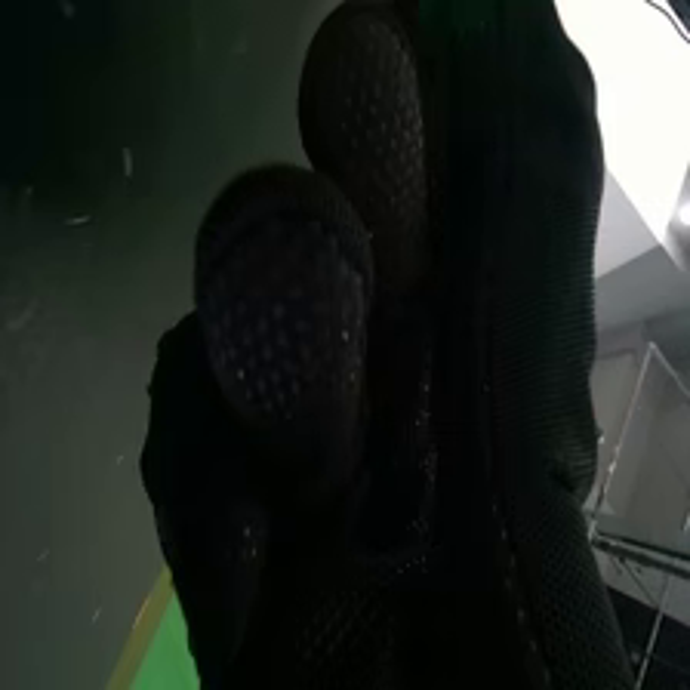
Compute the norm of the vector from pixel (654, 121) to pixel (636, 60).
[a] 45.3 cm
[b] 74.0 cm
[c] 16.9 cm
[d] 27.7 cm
d
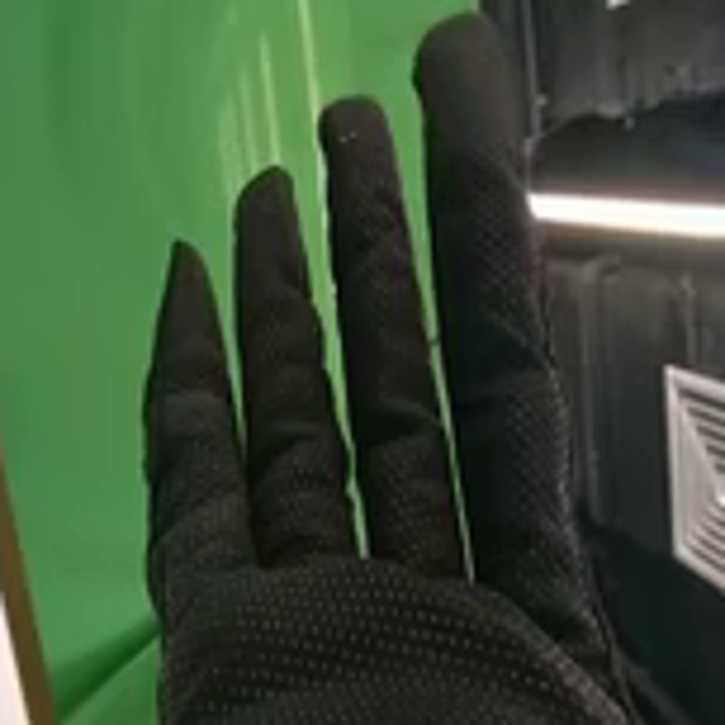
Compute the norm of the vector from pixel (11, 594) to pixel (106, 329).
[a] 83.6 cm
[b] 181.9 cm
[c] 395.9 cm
a
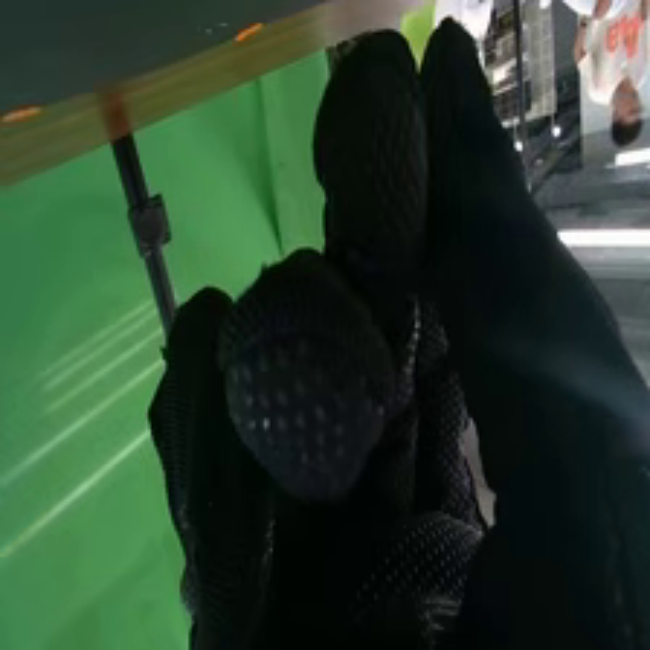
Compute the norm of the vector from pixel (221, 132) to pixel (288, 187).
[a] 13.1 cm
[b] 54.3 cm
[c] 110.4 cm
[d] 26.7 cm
d
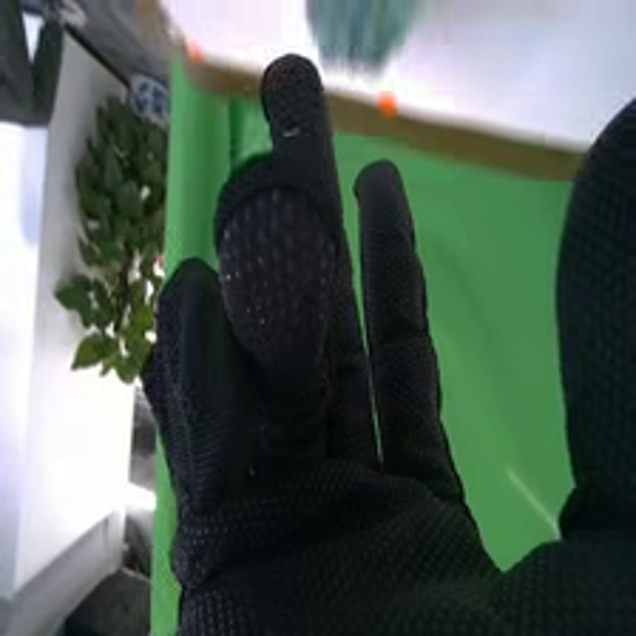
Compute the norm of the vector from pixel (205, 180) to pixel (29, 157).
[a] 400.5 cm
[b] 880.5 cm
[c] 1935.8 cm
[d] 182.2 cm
d
